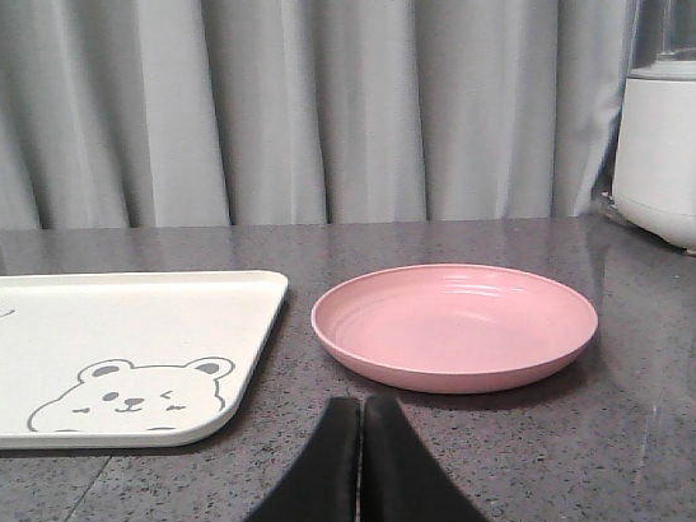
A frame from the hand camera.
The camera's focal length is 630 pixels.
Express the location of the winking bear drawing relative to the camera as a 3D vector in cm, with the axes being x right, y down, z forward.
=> (-15.1, 7.0, 39.8)
